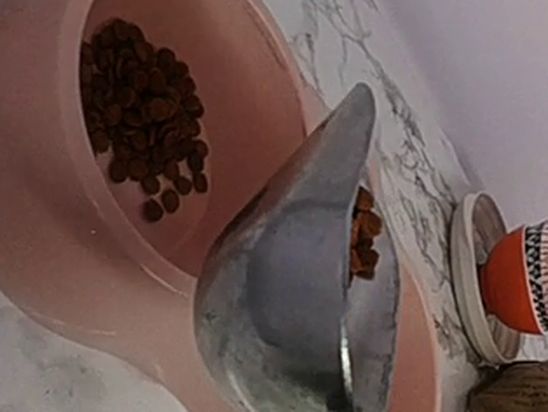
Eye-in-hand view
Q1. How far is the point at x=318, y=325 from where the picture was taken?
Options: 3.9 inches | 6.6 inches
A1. 3.9 inches

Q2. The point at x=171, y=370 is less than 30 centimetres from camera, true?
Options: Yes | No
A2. Yes

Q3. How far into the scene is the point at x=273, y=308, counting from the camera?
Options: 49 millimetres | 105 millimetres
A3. 105 millimetres

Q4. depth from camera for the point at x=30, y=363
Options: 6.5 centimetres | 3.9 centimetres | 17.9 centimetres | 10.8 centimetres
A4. 17.9 centimetres

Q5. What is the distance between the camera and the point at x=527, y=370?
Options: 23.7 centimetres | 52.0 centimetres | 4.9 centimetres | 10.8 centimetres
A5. 52.0 centimetres

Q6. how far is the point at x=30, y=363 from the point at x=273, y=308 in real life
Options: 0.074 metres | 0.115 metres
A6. 0.115 metres

